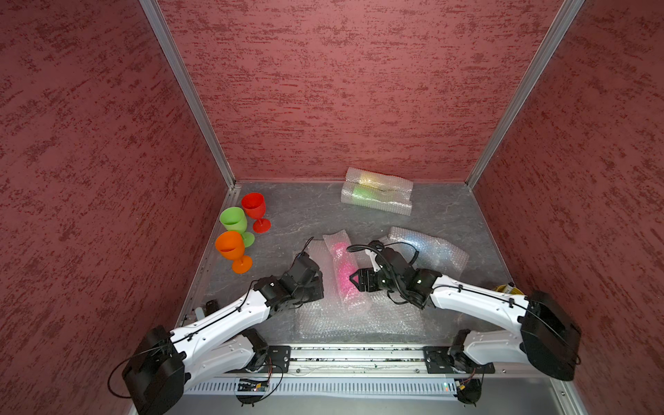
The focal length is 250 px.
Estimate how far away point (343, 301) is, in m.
0.79
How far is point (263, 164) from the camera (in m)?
1.19
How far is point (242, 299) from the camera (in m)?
0.54
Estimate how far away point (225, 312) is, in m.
0.50
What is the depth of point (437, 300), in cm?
56.4
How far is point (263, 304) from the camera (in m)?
0.54
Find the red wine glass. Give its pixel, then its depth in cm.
(254, 205), 92.0 cm
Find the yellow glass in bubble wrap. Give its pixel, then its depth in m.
(382, 182), 1.127 m
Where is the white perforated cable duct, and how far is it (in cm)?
(443, 385), 72.1 cm
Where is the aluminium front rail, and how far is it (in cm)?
(327, 359), 77.1 cm
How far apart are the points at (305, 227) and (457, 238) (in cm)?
63.7
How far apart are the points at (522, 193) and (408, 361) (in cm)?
71.4
